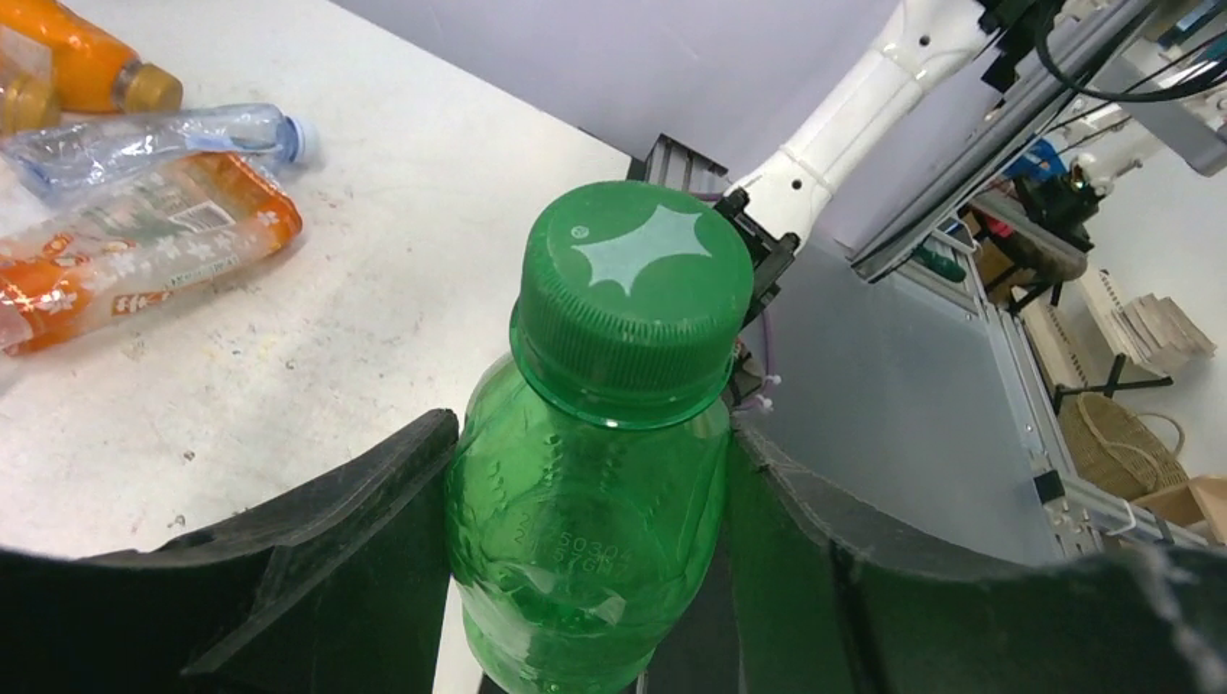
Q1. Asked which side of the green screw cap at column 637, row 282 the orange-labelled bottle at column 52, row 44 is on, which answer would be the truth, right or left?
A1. Left.

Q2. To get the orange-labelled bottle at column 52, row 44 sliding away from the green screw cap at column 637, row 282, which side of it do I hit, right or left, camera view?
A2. Right.

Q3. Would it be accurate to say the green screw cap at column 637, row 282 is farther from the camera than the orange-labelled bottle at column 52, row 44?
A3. No.

